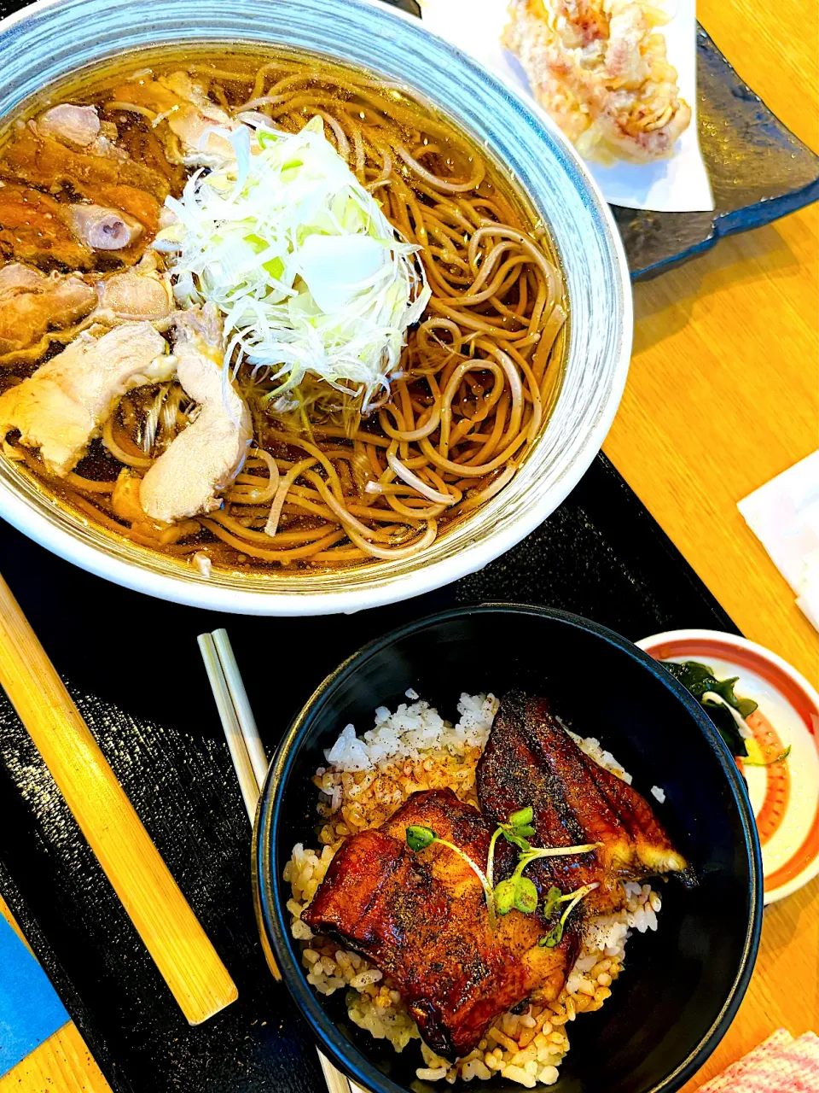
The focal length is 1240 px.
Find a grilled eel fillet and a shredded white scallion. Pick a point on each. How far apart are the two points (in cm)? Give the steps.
Grilled eel fillet: at (437, 922), depth: about 29.5 cm
Shredded white scallion: at (296, 262), depth: about 31.5 cm
Offset in the image plane: about 16.5 cm
Depth offset = 31.5 - 29.5 = 2.0 cm
Distance = sqrt(offset in the image plane^2 + depth offset^2) = sqrt(16.5^2 + 2.0^2) = 16.6 cm
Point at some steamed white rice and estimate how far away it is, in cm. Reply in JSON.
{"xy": [375, 799], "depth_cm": 32.3}
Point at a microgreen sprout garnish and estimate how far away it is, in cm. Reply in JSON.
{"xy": [525, 885], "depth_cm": 29.8}
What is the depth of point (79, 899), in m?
0.315
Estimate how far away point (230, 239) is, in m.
0.314
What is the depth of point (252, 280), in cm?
31.7
